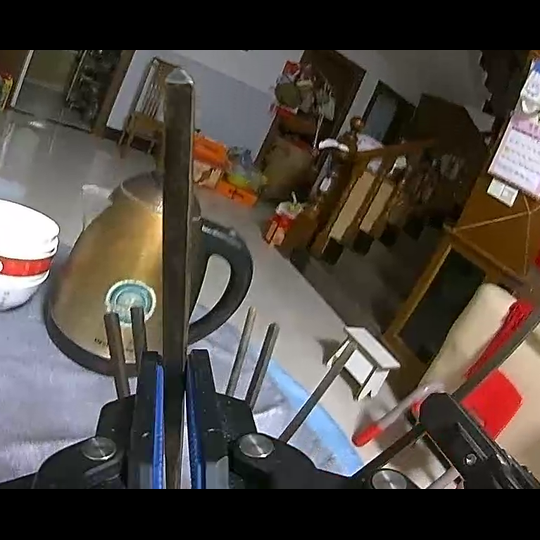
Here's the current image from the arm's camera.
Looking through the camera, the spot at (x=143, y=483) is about 0.07 meters away.
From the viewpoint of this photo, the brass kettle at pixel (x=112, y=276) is 0.41 meters away.
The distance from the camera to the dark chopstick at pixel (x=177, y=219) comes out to 0.09 meters.
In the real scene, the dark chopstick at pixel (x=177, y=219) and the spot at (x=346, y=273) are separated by 3.14 meters, point to point.
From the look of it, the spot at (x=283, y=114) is 5.00 meters from the camera.
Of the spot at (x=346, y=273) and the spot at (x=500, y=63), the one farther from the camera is the spot at (x=500, y=63).
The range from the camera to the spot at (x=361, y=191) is 3.30 meters.
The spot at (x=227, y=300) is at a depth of 0.53 meters.
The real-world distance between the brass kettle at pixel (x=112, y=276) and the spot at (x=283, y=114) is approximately 4.97 meters.
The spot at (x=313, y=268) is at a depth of 3.16 meters.
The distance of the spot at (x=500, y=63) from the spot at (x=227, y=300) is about 5.11 meters.
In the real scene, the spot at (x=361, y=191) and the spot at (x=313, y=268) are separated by 0.73 meters, point to point.
